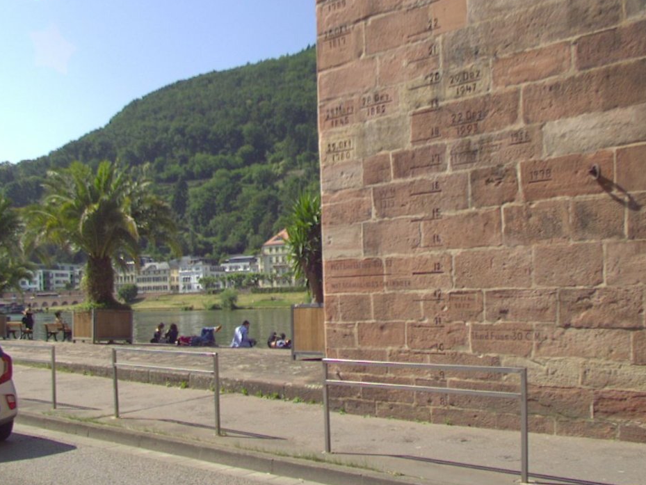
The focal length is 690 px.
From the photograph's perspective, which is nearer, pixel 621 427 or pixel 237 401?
pixel 621 427

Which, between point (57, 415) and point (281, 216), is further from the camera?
point (281, 216)

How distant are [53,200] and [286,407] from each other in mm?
12323

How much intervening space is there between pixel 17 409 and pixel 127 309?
1318 centimetres

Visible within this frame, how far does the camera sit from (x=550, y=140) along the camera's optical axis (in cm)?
732

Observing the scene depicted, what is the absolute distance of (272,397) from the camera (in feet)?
32.4

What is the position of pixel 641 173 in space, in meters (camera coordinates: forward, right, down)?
(6.80, 2.96, -0.61)

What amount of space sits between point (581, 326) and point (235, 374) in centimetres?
625

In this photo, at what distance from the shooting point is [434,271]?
801 cm

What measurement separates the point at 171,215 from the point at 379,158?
475 inches

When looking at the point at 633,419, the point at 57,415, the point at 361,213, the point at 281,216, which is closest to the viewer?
the point at 633,419

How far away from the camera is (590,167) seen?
23.2 feet

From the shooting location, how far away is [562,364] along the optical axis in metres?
7.10

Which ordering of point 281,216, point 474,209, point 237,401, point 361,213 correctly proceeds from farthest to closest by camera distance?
point 281,216 > point 237,401 > point 361,213 > point 474,209

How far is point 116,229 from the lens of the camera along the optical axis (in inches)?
744

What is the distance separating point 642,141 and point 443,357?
2.90 metres

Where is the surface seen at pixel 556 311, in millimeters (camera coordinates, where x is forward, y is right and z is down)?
(7197, 2356, 693)

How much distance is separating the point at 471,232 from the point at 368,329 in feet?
5.64

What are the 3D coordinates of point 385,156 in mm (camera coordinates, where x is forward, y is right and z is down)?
(8451, 727, -983)

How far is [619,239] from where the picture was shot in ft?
22.3

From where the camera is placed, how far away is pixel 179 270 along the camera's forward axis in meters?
21.3

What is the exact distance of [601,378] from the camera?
688 centimetres
